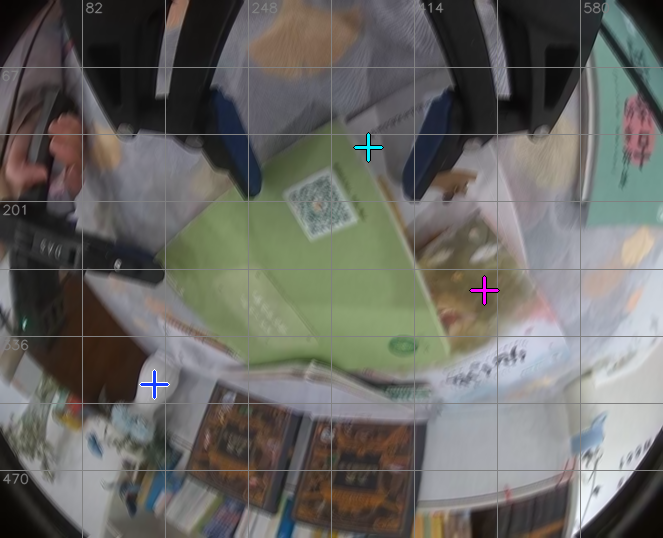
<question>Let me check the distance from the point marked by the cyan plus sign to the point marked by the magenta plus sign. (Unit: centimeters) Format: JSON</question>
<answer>{"answer_cm": 10.8}</answer>
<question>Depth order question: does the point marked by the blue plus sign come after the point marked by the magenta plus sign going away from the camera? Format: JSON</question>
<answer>{"answer": true}</answer>
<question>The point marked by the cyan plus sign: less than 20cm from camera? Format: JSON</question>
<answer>{"answer": true}</answer>
